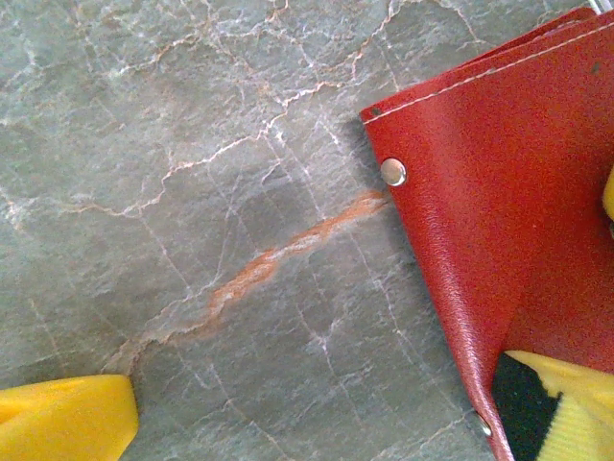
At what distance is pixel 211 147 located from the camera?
0.091 metres

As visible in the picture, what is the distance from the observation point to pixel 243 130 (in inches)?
3.63

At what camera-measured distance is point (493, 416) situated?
0.323 feet

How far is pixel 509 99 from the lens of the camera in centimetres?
8.9

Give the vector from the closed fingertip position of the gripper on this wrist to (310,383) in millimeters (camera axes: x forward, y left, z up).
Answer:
(5, -1, -5)

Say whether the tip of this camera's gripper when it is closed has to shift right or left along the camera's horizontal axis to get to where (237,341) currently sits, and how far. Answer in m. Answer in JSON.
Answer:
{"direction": "left", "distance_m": 0.018}

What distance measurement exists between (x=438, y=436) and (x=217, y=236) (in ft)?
0.272

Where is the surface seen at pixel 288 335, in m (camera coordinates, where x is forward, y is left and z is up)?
(0.097, 0.004, -0.027)

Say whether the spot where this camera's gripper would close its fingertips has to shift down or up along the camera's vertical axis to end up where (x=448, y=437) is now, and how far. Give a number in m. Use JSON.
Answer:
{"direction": "down", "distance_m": 0.024}

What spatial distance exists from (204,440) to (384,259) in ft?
0.214

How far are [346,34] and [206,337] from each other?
8.4cm

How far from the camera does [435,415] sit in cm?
10.5

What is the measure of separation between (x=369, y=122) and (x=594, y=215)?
0.062 meters

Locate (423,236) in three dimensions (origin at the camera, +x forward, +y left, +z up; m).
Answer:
(0.092, -0.030, -0.001)

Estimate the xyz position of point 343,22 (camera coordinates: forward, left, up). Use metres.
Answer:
(0.094, -0.010, 0.053)

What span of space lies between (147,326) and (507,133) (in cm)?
9.9

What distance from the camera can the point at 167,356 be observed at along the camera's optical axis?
9.3 cm

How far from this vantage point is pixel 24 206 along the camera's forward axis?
0.086 m

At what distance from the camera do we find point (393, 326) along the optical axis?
10.1 centimetres

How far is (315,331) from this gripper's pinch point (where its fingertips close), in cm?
1.0

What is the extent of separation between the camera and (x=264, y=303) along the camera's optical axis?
0.096 metres
